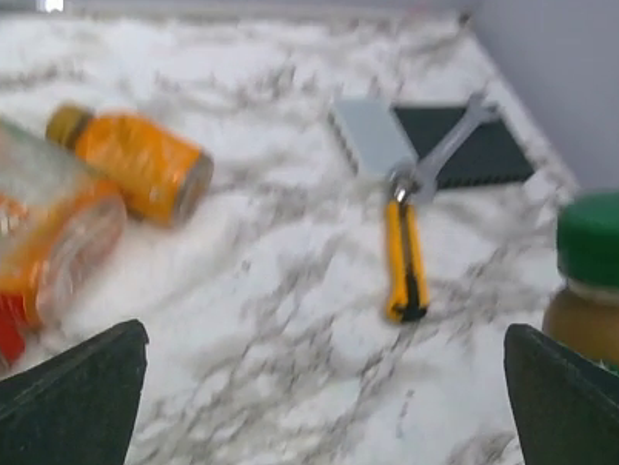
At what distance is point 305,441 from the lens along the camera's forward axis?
0.425m

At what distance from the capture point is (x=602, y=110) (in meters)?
0.726

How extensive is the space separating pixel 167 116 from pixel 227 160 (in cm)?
6.7

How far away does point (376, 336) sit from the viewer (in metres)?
0.495

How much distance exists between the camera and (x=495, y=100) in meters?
0.758

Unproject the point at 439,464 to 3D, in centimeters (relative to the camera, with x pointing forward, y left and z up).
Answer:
(45.0, -10.0, -17.8)

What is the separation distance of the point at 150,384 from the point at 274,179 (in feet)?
0.723

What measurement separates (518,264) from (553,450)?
0.523 metres

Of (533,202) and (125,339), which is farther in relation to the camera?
(533,202)

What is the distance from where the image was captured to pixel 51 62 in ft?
1.759

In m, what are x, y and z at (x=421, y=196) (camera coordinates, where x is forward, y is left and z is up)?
(0.567, -0.106, 0.034)

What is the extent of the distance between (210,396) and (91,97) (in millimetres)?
278

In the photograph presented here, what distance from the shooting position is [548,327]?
18.2 centimetres

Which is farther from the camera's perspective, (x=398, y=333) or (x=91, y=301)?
(x=398, y=333)

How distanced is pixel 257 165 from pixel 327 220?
0.080 m

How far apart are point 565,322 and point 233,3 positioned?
0.586 meters

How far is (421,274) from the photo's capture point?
20.76 inches

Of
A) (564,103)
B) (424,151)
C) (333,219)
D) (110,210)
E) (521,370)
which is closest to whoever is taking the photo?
(521,370)

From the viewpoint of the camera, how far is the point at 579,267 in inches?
6.60

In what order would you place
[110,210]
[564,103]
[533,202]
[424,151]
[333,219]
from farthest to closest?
[564,103] > [533,202] > [424,151] > [333,219] > [110,210]

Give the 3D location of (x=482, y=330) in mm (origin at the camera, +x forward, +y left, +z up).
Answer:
(539, -158, -89)

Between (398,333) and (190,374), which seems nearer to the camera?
(190,374)

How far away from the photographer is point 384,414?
1.501 ft
